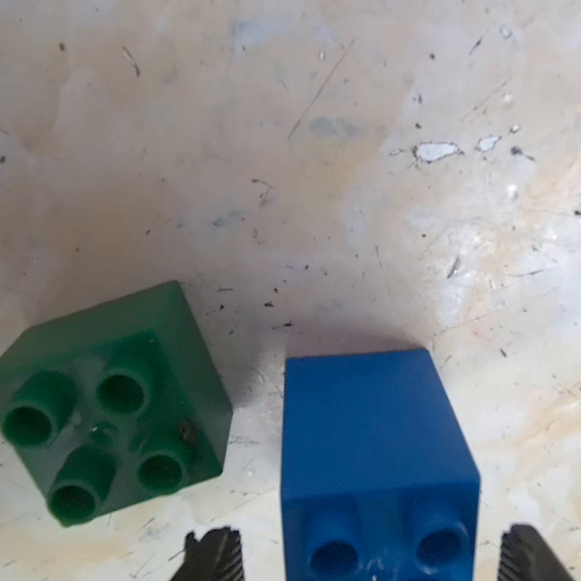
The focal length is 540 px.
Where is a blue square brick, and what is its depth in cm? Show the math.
Location: (380, 461)
Edges: (281, 512), (478, 498)
Size in the image = sqrt((478 - 281)**2 + (512 - 498)**2) = 197 px
Real size ~ 3.1 cm
Distance = focal length * real size / size in the image = 540 * 3.1 / 197 = 8.5 cm
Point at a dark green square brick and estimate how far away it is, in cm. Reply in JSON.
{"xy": [106, 402], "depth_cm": 9.1}
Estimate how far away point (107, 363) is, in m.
0.09
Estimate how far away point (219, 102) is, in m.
0.10
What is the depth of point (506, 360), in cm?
12.4
